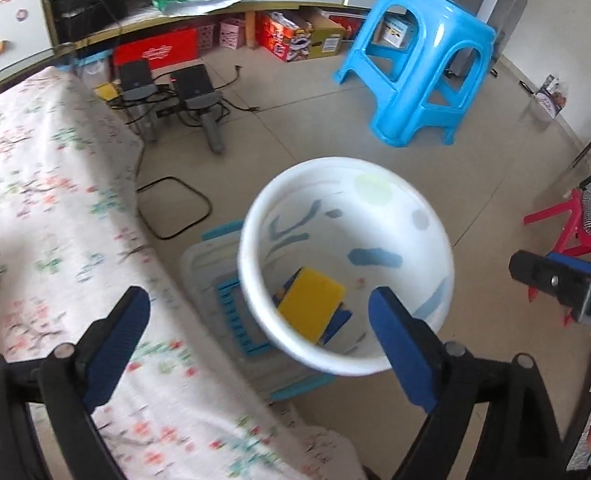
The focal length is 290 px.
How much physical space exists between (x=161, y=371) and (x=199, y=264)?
0.809ft

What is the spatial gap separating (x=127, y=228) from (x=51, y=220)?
0.066m

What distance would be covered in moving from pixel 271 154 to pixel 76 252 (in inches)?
22.08

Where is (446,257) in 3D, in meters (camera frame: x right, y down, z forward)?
(0.140, 0.018, 0.240)

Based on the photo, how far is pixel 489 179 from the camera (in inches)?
35.13

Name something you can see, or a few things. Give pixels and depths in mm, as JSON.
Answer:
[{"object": "table", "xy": [33, 209], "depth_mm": 157}, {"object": "white bin", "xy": [346, 264], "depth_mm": 406}, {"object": "yellow sponge", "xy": [310, 301], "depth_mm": 325}]

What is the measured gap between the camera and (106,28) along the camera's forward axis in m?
0.468

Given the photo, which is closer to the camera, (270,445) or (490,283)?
(270,445)

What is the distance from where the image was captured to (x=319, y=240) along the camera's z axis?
1.262 feet

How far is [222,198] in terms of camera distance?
22.78 inches

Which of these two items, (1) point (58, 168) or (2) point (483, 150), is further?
(2) point (483, 150)

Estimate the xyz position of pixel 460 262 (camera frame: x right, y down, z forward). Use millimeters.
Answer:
(438, 66, 670)

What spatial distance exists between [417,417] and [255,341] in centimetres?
40.2

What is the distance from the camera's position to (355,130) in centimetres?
78.8

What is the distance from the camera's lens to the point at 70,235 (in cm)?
16.0

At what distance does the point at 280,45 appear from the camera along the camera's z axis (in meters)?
0.843

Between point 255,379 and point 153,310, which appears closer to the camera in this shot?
point 153,310

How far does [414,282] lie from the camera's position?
282mm
